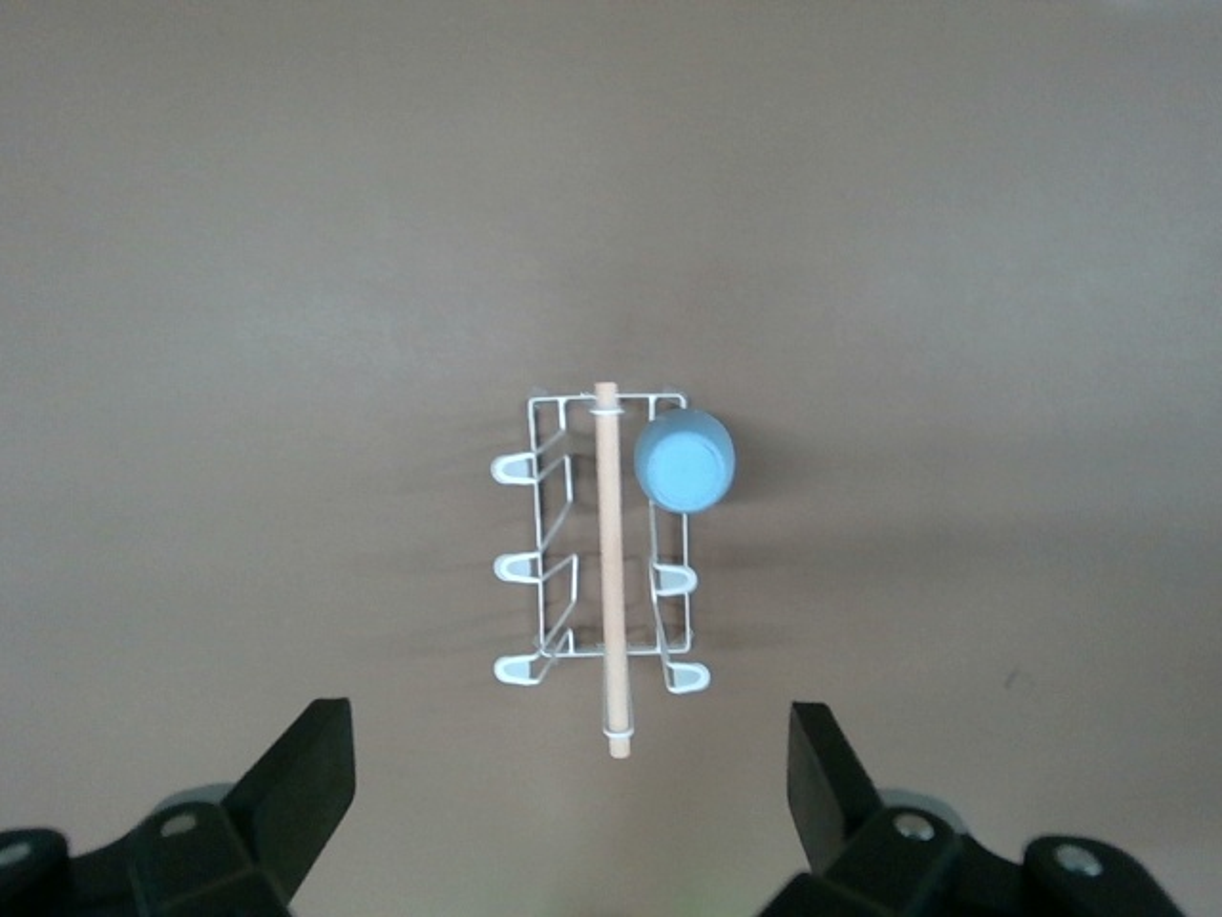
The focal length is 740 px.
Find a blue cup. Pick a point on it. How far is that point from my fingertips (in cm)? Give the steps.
Where the fingertips would meet: pixel (570, 746), depth: about 16.4 cm
Blue cup: pixel (684, 447), depth: about 49.1 cm
Ahead = object depth - fingertip depth = 49.1 - 16.4 = 32.7 cm
Right of the fingertips: about 5.5 cm
Down from the fingertips: about -7.5 cm
Straight-line distance = sqrt(ahead^2 + right^2 + down^2) = sqrt(32.7^2 + 5.5^2 + (-7.5)^2) = 34.0 cm
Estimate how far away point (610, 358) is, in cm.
63.7
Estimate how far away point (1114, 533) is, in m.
0.657
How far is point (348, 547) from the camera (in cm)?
65.7
